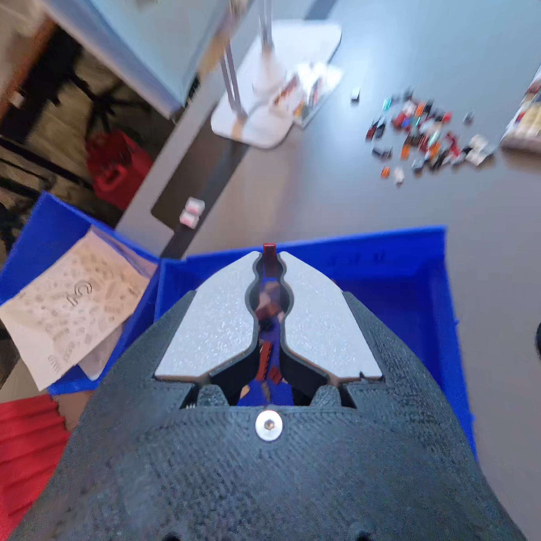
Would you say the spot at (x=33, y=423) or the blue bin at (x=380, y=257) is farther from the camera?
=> spot at (x=33, y=423)
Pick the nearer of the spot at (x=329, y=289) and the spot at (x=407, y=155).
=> spot at (x=329, y=289)
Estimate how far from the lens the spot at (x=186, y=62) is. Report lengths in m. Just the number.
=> 0.210
